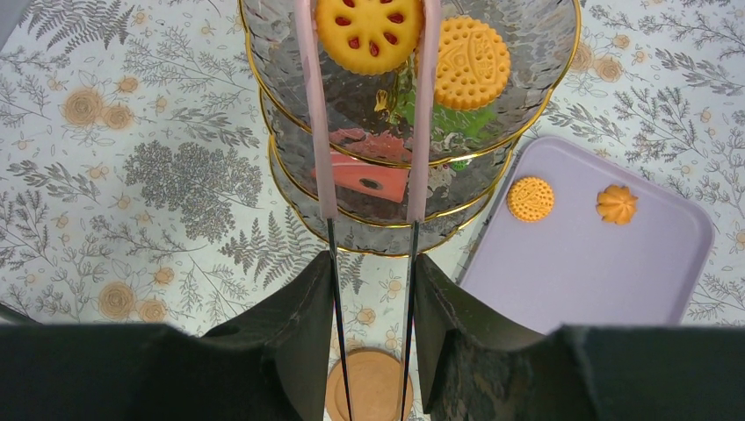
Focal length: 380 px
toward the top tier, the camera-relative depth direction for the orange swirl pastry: closer
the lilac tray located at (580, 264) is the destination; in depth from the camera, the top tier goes farther
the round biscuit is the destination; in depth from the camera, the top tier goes farther
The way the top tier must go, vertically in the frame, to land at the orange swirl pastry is down.
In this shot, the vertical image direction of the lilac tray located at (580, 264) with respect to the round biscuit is down.
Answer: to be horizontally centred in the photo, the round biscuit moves left.
